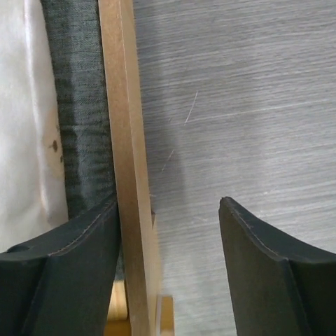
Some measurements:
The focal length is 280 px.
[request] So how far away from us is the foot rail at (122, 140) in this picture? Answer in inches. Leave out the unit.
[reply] 5.2
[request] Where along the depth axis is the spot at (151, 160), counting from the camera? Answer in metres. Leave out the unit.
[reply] 0.230
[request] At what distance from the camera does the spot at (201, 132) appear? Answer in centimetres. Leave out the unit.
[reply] 22.9
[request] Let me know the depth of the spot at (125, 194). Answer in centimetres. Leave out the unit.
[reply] 13.4
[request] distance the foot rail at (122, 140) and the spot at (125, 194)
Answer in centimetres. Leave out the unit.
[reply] 2.6
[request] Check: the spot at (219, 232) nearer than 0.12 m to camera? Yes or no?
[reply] No.
